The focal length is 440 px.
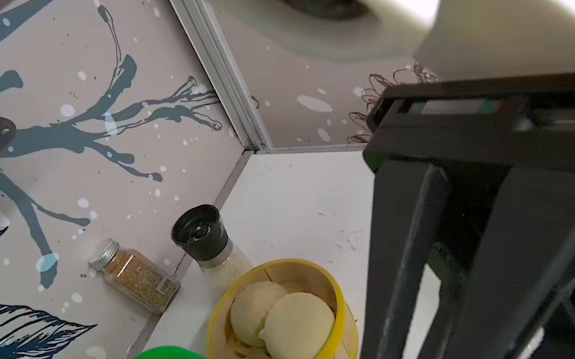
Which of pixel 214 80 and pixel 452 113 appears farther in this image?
pixel 214 80

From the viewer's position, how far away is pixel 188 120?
813 mm

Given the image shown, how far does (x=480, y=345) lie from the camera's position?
0.281 feet

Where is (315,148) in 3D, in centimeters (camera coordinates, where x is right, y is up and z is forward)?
(6.0, 5.3, 88.9)

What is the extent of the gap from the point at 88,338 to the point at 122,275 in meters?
0.09

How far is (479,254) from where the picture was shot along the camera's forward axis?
0.300 feet

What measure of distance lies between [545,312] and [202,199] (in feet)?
2.49

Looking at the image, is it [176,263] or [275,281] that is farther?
[176,263]

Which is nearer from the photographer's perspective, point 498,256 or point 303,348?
point 498,256

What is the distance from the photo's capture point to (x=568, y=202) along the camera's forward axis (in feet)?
0.27

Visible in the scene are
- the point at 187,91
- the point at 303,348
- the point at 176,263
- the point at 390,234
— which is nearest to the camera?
the point at 390,234

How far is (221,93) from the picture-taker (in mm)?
846

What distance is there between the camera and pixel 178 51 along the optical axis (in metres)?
0.81

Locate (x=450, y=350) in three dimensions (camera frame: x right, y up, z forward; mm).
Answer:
(36, -35, 89)

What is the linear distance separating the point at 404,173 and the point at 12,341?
571 mm

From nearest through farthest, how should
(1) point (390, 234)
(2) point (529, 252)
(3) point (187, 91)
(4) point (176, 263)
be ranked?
(2) point (529, 252) < (1) point (390, 234) < (4) point (176, 263) < (3) point (187, 91)

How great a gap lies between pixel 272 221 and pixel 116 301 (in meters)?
0.25

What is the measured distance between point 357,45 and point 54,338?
0.62 metres

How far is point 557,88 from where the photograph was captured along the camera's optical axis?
0.10m

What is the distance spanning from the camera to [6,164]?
55.1cm

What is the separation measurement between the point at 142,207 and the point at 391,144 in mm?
637

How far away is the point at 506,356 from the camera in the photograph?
0.278 feet

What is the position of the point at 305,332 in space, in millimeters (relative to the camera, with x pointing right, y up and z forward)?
(20, -150, 441)
